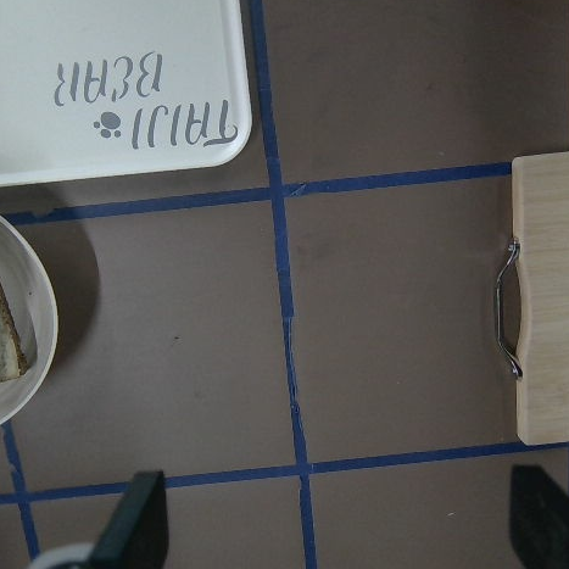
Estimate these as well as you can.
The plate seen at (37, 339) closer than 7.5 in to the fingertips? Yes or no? no
